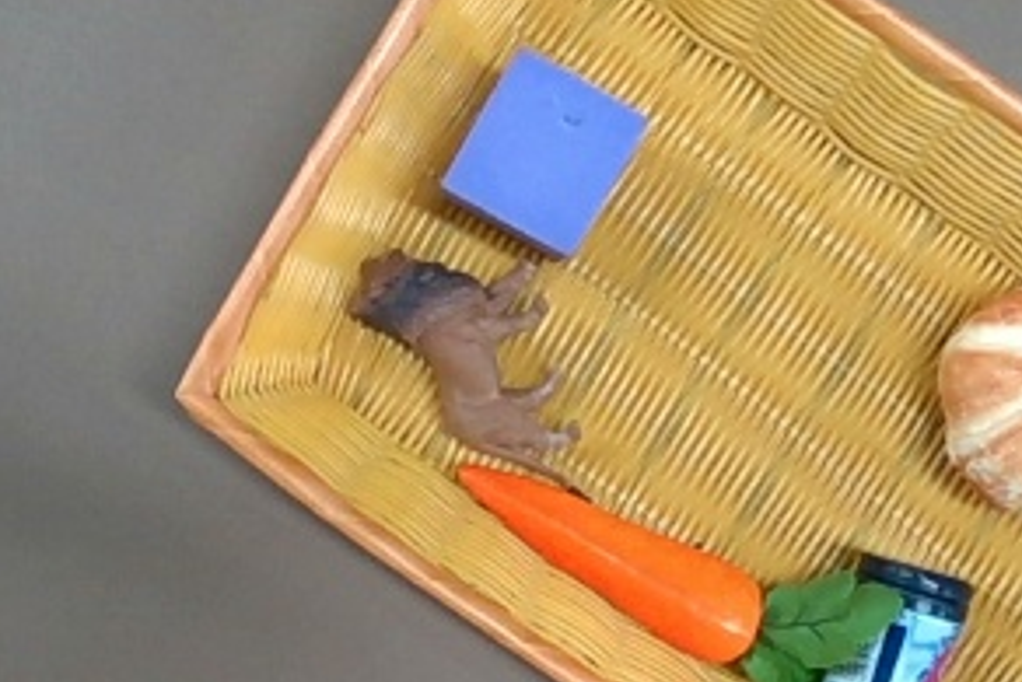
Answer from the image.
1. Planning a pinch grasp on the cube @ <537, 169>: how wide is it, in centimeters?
6.0
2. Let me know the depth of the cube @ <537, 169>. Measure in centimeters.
52.7
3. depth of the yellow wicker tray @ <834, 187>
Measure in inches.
22.9
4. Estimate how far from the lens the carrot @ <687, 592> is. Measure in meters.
0.566
